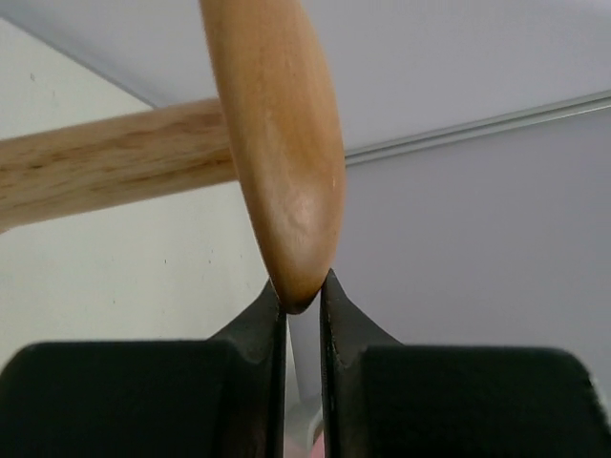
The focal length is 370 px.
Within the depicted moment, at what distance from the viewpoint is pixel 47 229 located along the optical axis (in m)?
0.28

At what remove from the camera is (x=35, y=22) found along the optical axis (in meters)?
0.30

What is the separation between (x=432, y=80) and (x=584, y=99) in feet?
1.30

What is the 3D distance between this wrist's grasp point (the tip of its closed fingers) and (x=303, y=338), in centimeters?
71.7

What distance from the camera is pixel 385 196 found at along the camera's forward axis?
0.82 m

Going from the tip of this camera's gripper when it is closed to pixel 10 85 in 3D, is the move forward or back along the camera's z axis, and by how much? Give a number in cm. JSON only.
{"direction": "forward", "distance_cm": 12.0}

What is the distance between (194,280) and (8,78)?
0.27 m

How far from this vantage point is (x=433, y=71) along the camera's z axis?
50.5 centimetres

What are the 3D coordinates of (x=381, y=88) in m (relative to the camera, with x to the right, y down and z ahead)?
(0.102, -0.201, 0.533)

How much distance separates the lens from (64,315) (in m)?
0.28

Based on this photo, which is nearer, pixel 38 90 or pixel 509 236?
pixel 38 90

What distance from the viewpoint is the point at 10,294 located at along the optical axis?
24.3 centimetres

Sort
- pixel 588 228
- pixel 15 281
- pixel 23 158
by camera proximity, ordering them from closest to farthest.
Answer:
1. pixel 23 158
2. pixel 15 281
3. pixel 588 228

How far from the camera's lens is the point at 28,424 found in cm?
3.0

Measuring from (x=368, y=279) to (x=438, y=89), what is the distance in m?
0.41

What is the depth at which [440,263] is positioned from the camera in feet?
2.56

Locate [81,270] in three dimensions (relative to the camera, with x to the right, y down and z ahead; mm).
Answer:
(-188, 35, 301)

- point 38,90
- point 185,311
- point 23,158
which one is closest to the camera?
point 23,158

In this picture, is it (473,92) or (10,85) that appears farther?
(473,92)

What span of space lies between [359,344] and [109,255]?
12.67 inches

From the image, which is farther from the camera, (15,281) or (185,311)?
(185,311)

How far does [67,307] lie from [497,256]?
74.0 centimetres

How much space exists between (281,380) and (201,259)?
427mm

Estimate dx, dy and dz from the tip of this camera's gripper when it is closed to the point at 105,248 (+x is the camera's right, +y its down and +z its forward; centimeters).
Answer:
(-18.3, 0.1, 18.2)

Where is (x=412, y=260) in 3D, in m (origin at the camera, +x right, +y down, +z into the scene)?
(0.219, 0.070, 0.794)

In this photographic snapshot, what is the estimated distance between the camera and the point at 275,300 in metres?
0.11

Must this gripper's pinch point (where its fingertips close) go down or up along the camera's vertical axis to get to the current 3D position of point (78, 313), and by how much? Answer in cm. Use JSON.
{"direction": "down", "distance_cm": 5.0}
